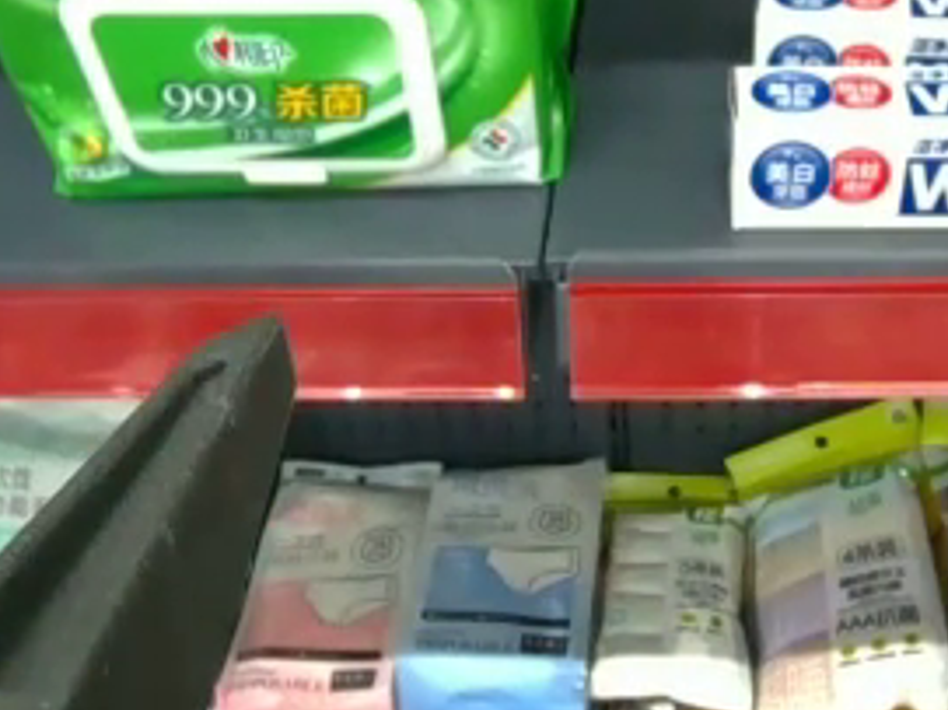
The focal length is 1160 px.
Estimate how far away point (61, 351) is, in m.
0.392
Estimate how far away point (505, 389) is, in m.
0.385
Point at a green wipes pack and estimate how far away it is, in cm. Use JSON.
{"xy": [278, 22], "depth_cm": 35.6}
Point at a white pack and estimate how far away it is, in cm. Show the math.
Pixel: (676, 645)
Endpoints: (603, 612), (739, 612)
Apparent size = 739 - 603 = 136 px
True size ≈ 8.8 cm
Distance = focal length * true size / apparent size = 1160 * 8.8 / 136 = 75.1 cm
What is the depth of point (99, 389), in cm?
39.8
